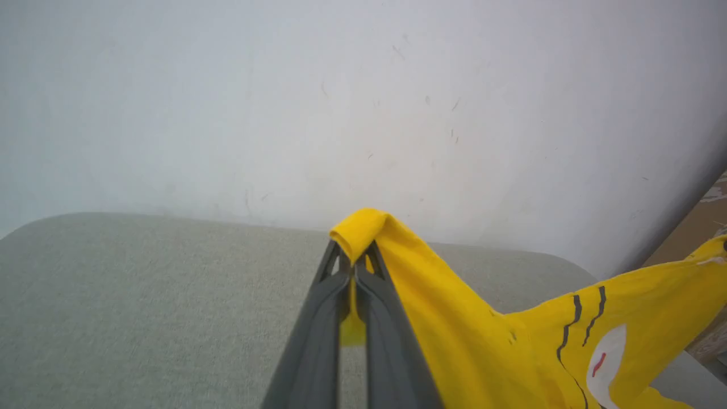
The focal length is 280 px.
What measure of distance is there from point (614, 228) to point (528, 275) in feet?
2.070

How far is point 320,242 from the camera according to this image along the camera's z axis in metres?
0.429

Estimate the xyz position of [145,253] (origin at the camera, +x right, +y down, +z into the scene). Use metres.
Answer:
(-0.278, 0.072, 0.352)

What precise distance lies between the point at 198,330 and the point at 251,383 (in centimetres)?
8.0

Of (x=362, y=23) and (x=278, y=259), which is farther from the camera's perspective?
(x=362, y=23)

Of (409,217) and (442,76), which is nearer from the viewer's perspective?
(442,76)

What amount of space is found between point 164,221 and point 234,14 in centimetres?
33.9

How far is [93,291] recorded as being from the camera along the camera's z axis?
0.949ft

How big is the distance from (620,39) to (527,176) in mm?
336

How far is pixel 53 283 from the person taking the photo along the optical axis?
289 mm

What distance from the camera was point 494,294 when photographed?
39.4 centimetres

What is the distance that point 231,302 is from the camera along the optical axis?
12.02 inches

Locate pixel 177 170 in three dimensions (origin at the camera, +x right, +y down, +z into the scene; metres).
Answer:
(-0.359, -0.053, 0.539)

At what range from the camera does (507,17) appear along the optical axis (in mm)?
494

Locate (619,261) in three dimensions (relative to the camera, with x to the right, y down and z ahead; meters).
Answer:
(0.892, 0.218, 0.926)

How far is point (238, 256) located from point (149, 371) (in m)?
0.160

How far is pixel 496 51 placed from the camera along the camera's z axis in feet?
1.714

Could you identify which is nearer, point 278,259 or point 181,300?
point 181,300

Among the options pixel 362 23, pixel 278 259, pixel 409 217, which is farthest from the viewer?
pixel 409 217

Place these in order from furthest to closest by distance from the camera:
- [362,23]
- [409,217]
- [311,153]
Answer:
[409,217] > [311,153] > [362,23]

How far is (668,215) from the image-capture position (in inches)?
33.57

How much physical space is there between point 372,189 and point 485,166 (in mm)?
270

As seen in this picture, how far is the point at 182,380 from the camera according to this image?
0.225 meters
